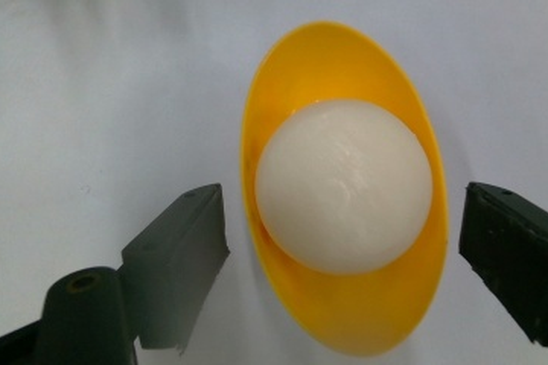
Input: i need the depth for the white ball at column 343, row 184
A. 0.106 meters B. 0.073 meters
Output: A.
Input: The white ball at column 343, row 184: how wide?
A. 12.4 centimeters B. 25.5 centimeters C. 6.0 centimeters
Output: C.
